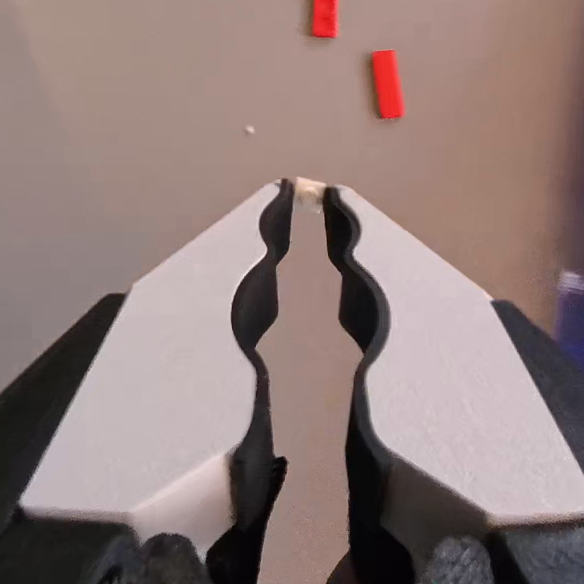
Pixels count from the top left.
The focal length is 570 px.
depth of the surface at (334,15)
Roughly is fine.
Looking through the camera, the surface at (334,15) is about 20 centimetres away.
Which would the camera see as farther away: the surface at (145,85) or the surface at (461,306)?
Between the surface at (145,85) and the surface at (461,306), the greater distance from the camera belongs to the surface at (145,85).
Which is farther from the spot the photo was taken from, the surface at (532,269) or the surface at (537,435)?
Between the surface at (537,435) and the surface at (532,269), the one that lies farther from the camera is the surface at (532,269).
